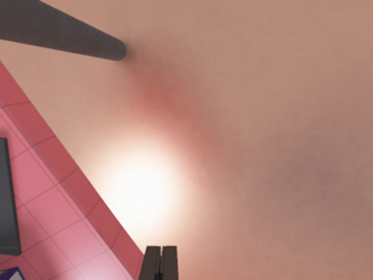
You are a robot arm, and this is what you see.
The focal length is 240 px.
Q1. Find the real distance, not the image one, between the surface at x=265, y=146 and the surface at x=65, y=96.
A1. Approximately 933 millimeters.

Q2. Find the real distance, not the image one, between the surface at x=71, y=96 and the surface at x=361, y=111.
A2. Approximately 1268 millimeters.

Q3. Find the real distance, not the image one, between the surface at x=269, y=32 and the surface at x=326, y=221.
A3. Approximately 920 millimeters.

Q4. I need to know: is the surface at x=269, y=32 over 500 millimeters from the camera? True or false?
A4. True.

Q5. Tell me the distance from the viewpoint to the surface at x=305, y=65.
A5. Approximately 1013 millimeters.

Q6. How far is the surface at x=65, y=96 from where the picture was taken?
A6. Approximately 1066 millimeters.

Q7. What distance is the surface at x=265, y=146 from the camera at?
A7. Approximately 1106 millimeters.

